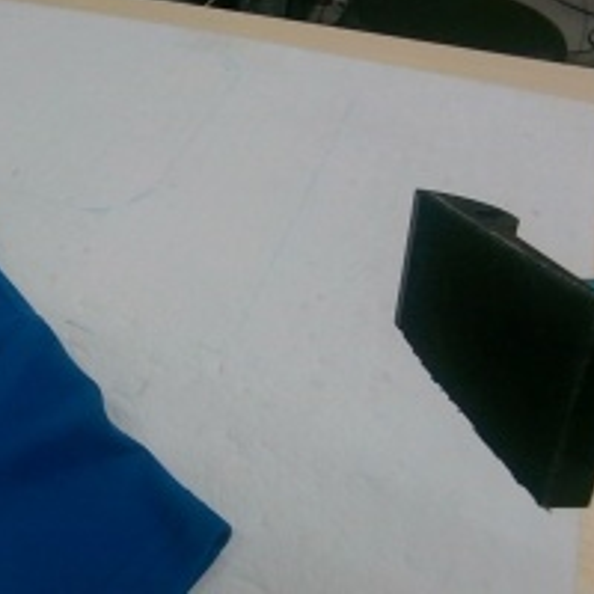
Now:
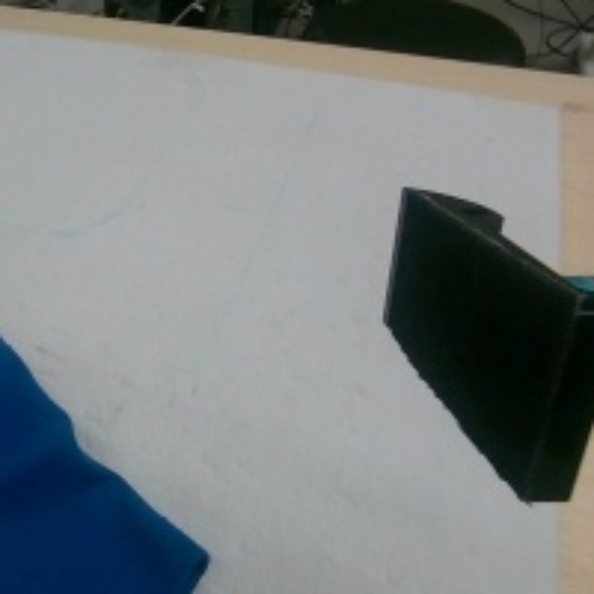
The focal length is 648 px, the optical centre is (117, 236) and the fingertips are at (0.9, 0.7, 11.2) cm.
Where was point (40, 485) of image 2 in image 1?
[66, 454]
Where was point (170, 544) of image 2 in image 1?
[193, 516]
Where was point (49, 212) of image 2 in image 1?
[81, 188]
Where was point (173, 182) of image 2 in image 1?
[205, 164]
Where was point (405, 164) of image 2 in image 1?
[441, 156]
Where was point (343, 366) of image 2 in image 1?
[369, 353]
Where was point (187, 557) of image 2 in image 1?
[209, 529]
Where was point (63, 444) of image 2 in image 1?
[90, 416]
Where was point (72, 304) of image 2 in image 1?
[103, 280]
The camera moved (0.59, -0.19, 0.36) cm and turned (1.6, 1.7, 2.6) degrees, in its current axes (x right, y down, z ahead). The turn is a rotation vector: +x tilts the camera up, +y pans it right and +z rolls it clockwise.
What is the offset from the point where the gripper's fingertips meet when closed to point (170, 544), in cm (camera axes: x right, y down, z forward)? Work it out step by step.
Same point in image 1: (193, 516)
Lens distortion: small
Corrected for the turn = (193, 516) rotated by (-1.6, -1.7, -2.6) degrees = (188, 533)
Shift in x = 188 - 170 = 18 px
Pixels from centre = 188 - 117 = 71 px
Depth = (focal length · move right - pixels from centre · move ahead) / shift = (648 · 0.59 - 71 · 0.36) / 18 = (382.32 - 25.56) / 18 = 356.76 / 18 = 19.8 cm
Right of the camera = (x - centre x) · depth / focal length = (170 - 117) · 19.8 / 648 = 1.6 cm
Down from the camera = (y - centre y) · depth / focal length = (544 - 236) · 19.8 / 648 = 9.4 cm
Offset = (right, down, depth) - fingertips = (1.6, 9.4, 19.8) - (0.9, 0.7, 11.2) = (0.7, 8.7, 8.6) cm
Between the fingers? no
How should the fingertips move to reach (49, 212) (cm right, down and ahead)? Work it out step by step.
Same point in image 1: (81, 188)
Lens distortion: small, but the shift is too small to rely on once the turn is undone
Depth ≈ 33.3 cm
Right of the camera = (x - centre x) · depth / focal length = (49 - 117) · 33.3 / 648 = -3.5 cm
Down from the camera = (y - centre y) · depth / focal length = (212 - 236) · 33.3 / 648 = -1.2 cm
Offset = (right, down, depth) - fingertips = (-3.5, -1.2, 33.3) - (0.9, 0.7, 11.2) = (-4.4, -1.9, 22.1) cm
Between the fingers? no
